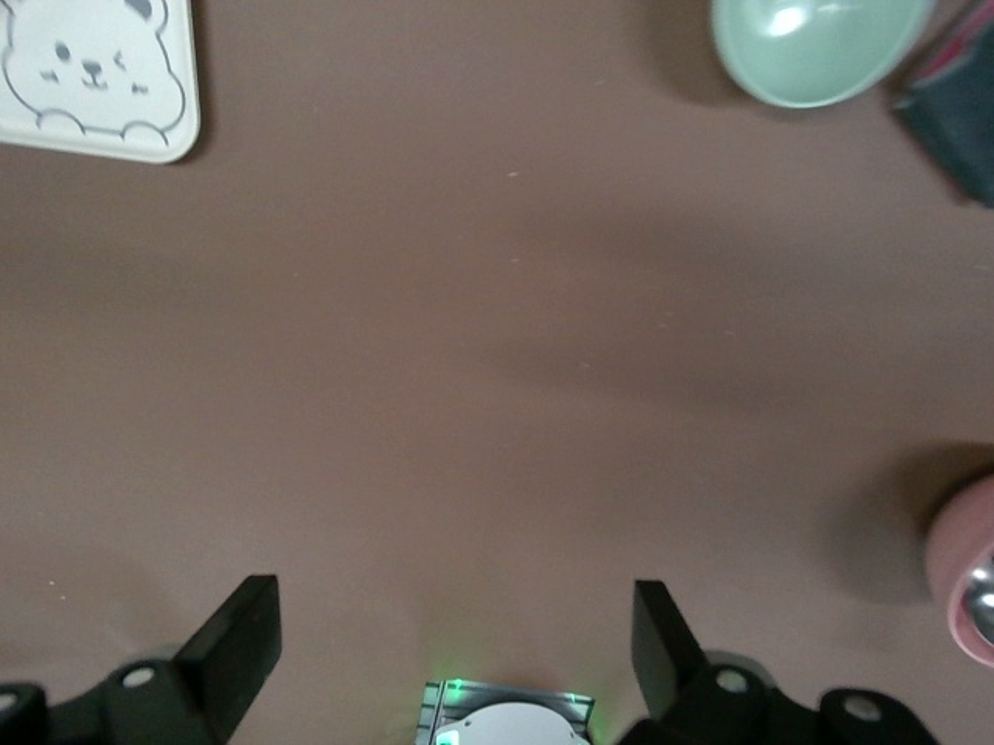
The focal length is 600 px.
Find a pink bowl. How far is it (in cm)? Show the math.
Pixel: (960, 536)
Opposite edges: (959, 492), (959, 644)
Size in pixels = 644 - 492 = 152 px
Real size ≈ 13.1 cm
Depth = focal length * real size / size in pixels = 600 * 13.1 / 152 = 51.7 cm
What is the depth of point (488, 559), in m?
0.593
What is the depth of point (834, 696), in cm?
10.1
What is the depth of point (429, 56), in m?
0.395
